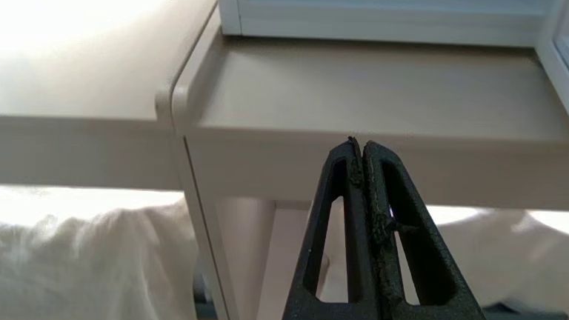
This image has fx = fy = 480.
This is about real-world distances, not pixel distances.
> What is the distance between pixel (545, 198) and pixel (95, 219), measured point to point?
Approximately 63.5 centimeters
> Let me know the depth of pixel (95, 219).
Approximately 77.0 centimeters
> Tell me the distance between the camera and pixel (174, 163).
Approximately 49.9 centimeters
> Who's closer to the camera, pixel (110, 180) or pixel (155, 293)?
Pixel (110, 180)
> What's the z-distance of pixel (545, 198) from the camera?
Approximately 46.3 centimeters
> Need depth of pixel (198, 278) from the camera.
Approximately 81.0 centimeters
